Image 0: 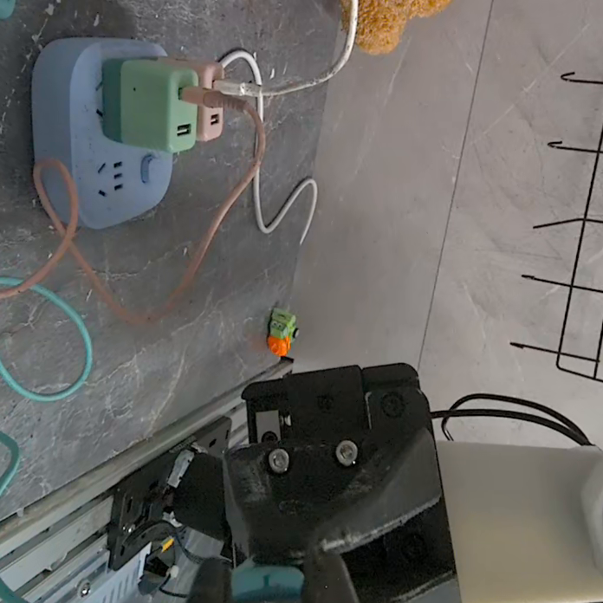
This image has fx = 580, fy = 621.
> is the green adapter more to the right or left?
left
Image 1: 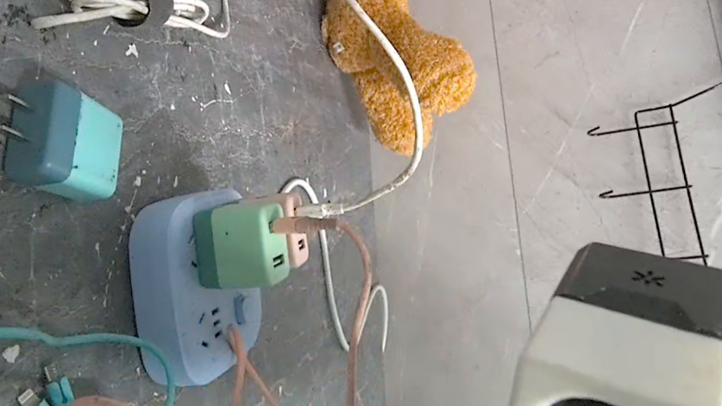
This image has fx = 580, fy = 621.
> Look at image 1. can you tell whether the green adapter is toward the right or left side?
left
